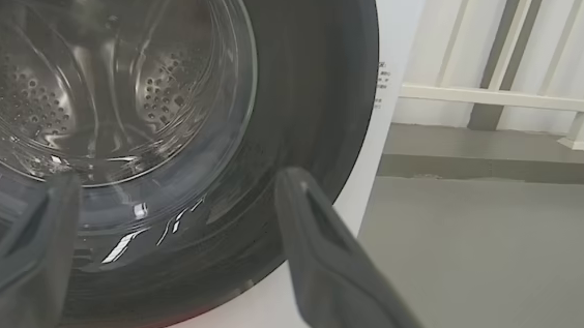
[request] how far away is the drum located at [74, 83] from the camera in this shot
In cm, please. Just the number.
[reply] 45.7
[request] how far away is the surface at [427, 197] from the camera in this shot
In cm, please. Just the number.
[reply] 156.8
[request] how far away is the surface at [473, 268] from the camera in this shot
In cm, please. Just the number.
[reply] 126.4
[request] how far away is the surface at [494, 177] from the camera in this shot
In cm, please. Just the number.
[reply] 178.5
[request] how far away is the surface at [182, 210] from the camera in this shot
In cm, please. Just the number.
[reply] 49.9
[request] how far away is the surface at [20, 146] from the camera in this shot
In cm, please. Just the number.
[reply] 46.8
